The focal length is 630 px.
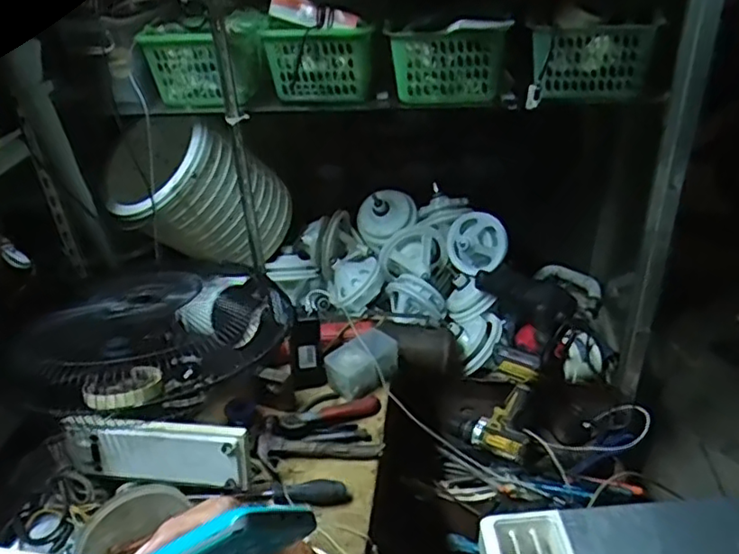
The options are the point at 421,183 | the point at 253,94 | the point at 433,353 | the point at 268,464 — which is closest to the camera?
the point at 268,464

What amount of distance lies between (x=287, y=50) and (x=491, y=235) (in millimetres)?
633

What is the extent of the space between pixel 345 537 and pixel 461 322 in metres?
0.65

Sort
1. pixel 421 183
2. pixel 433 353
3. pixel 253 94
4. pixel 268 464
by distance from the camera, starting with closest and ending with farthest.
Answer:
pixel 268 464 < pixel 253 94 < pixel 433 353 < pixel 421 183

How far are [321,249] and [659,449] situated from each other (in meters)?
0.97

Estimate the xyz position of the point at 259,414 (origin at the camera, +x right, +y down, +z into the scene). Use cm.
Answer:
(-20.3, 25.4, 116.3)

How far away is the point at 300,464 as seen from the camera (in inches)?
40.91

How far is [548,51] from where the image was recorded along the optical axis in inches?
40.73

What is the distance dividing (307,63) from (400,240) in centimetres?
54.3

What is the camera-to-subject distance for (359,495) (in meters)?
1.00

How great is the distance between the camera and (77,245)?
4.209 feet

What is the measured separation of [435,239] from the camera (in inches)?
59.80

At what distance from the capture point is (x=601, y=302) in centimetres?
167.4

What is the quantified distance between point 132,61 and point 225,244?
401 mm

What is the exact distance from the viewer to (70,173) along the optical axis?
1.23m

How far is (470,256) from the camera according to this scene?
1470 mm

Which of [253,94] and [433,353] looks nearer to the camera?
[253,94]

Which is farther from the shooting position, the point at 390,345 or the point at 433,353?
the point at 433,353

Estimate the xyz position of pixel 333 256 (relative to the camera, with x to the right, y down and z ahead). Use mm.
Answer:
(-84, -49, 1499)

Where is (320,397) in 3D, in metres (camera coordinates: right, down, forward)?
(-0.090, 0.221, 1.155)

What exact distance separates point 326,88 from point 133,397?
639 millimetres

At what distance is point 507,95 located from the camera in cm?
110.4

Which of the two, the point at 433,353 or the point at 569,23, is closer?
the point at 569,23
